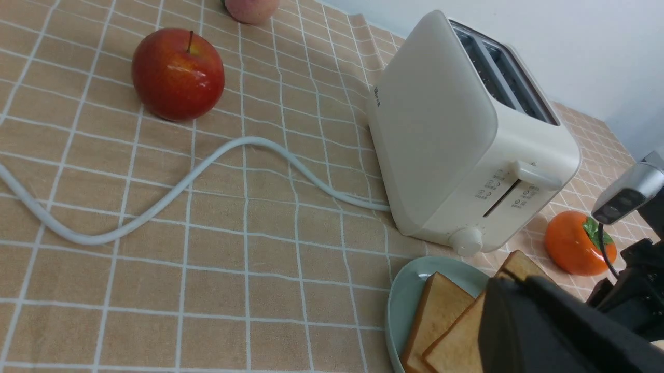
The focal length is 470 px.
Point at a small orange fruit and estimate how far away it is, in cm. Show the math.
Pixel: (575, 243)
Edges: (565, 211), (580, 275)
Apparent size = sqrt((580 - 565)^2 + (275 - 211)^2) = 66 px
True size: about 8.0 cm
Depth = focal length * true size / apparent size = 470 * 8.0 / 66 = 57.0 cm
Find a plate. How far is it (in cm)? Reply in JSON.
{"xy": [410, 290], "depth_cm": 44.1}
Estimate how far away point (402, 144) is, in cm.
48.6
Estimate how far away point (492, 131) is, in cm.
38.9
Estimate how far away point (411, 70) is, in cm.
51.0
